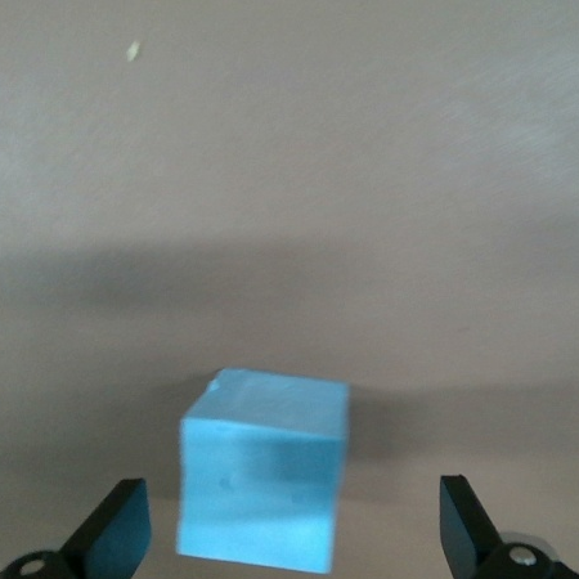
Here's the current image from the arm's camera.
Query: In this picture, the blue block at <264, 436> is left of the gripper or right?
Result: Left.
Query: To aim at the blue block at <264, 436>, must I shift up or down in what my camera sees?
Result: Up.
